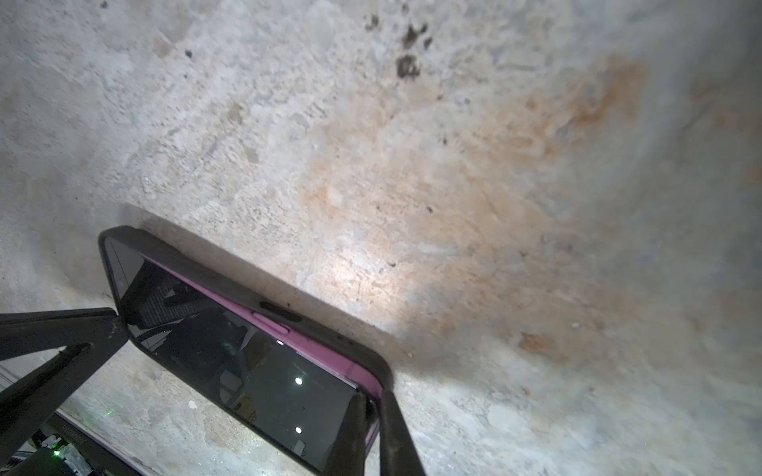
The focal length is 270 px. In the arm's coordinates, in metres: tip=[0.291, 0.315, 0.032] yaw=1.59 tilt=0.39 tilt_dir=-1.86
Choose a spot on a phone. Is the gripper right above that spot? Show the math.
Phone: pixel (279, 371)
Where the gripper would land: (380, 373)
Offset right in the picture ≈ -0.042 m
Offset up in the picture ≈ -0.003 m
Picture right, in the arm's axes = (cos(yaw), sin(yaw)) = (cos(1.59), sin(1.59)) = (-0.019, 1.000)
Picture up, in the arm's axes = (-sin(yaw), cos(yaw)) = (-1.000, -0.019)
Move = offset right × picture right + offset up × picture up = -0.042 × (-0.019, 1.000) + (-0.003) × (-1.000, -0.019) = (0.004, -0.042) m
Goal = tip + move = (0.291, 0.315) + (0.004, -0.042) = (0.295, 0.273) m
Distance to move = √(0.004² + (-0.042)²) = 0.042 m
Lined up (within 0.02 m)? 0.042 ≥ 0.02, so no
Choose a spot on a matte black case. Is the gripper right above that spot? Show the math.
Matte black case: pixel (133, 237)
Where the gripper would land: (380, 373)
Offset right in the picture ≈ -0.117 m
Offset up in the picture ≈ 0.044 m
Picture right, in the arm's axes = (cos(yaw), sin(yaw)) = (cos(1.59), sin(1.59)) = (-0.019, 1.000)
Picture up, in the arm's axes = (-sin(yaw), cos(yaw)) = (-1.000, -0.019)
Move = offset right × picture right + offset up × picture up = -0.117 × (-0.019, 1.000) + 0.044 × (-1.000, -0.019) = (-0.042, -0.118) m
Goal = tip + move = (0.291, 0.315) + (-0.042, -0.118) = (0.249, 0.197) m
Distance to move = √((-0.042)² + (-0.118)²) = 0.125 m
Lined up (within 0.02 m)? 0.125 ≥ 0.02, so no
